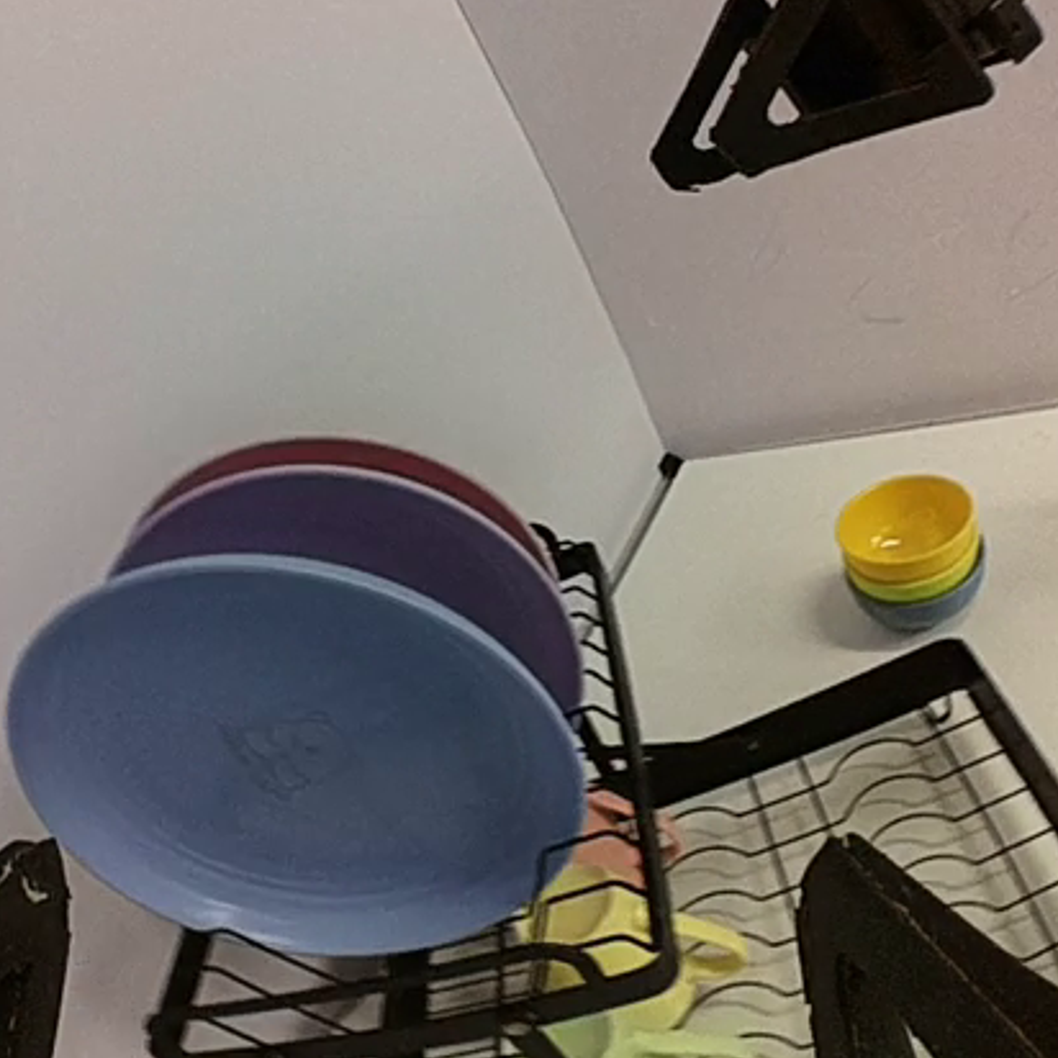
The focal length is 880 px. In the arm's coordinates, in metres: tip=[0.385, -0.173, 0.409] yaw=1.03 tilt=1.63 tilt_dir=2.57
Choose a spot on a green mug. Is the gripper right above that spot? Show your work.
Green mug: at (609, 1054)
Where the gripper would land: below the image
Error right in the image ~ -0.056 m
Error up in the image ~ 0.133 m
Image right, in the arm's axes = (cos(yaw), sin(yaw)) = (cos(1.03), sin(1.03)) = (0.515, 0.857)
Image up, in the arm's axes = (-sin(yaw), cos(yaw)) = (-0.857, 0.515)
Move = error right * image right + error up * image up = -0.056 * (0.515, 0.857) + 0.133 * (-0.857, 0.515) = (-0.143, 0.021) m
Goal = tip + move = (0.385, -0.173) + (-0.143, 0.021) = (0.242, -0.152) m
Length of the move = sqrt((-0.143)**2 + 0.021**2) = 0.145 m
Lined up (within 0.02 m)? 0.145 >= 0.02, so no
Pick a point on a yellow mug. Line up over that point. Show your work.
Yellow mug: at (581, 907)
Where the gripper would land: below the image
Error right in the image ~ -0.058 m
Error up in the image ~ 0.219 m
Image right, in the arm's axes = (cos(yaw), sin(yaw)) = (cos(1.03), sin(1.03)) = (0.515, 0.857)
Image up, in the arm's axes = (-sin(yaw), cos(yaw)) = (-0.857, 0.515)
Move = error right * image right + error up * image up = -0.058 * (0.515, 0.857) + 0.219 * (-0.857, 0.515) = (-0.218, 0.063) m
Goal = tip + move = (0.385, -0.173) + (-0.218, 0.063) = (0.167, -0.110) m
Length of the move = sqrt((-0.218)**2 + 0.063**2) = 0.227 m
Lined up already (within 0.02 m)? 0.227 >= 0.02, so no
